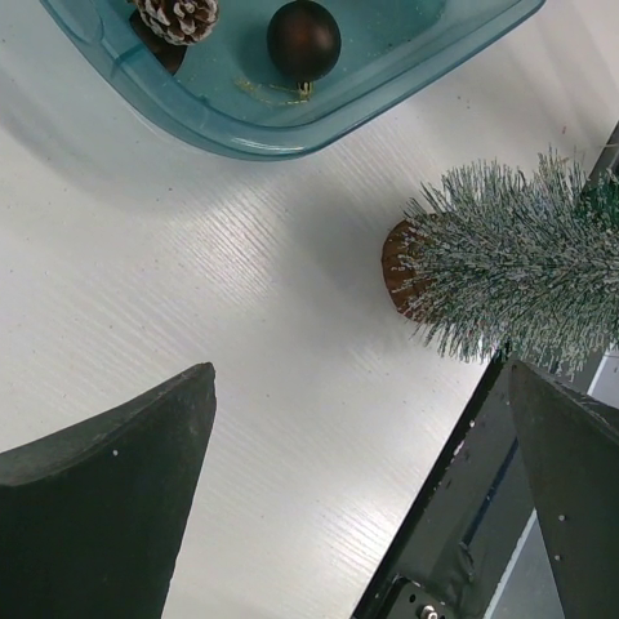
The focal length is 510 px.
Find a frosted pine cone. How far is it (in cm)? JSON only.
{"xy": [183, 22], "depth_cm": 27.4}
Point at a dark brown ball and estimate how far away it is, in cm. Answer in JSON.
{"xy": [303, 32], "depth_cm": 30.7}
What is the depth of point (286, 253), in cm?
34.2
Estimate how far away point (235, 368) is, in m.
0.320
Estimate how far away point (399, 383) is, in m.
0.394
